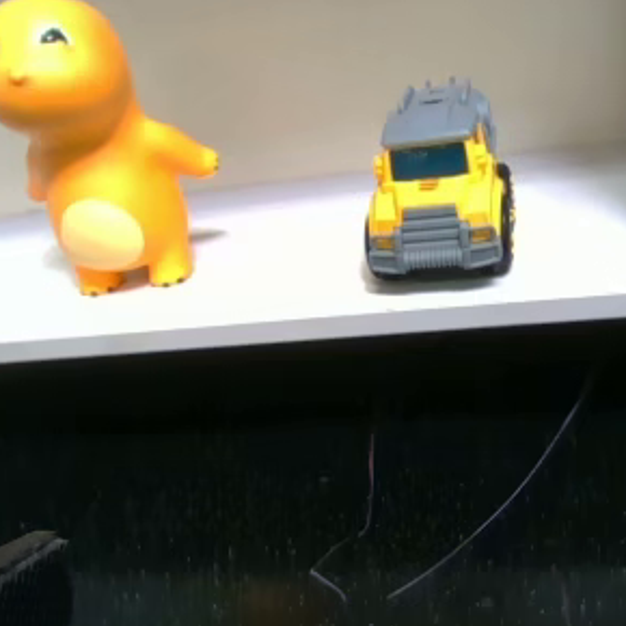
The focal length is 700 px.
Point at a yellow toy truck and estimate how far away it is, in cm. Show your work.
Position in the image: (441, 214)
Edges: (376, 180), (510, 180)
Apparent size = 510 - 376 = 134 px
Physical size ≈ 5.8 cm
Distance = focal length · physical size / apparent size = 700 · 5.8 / 134 = 30.3 cm
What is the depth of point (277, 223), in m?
0.411
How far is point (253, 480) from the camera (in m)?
0.362
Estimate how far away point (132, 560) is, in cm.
32.7
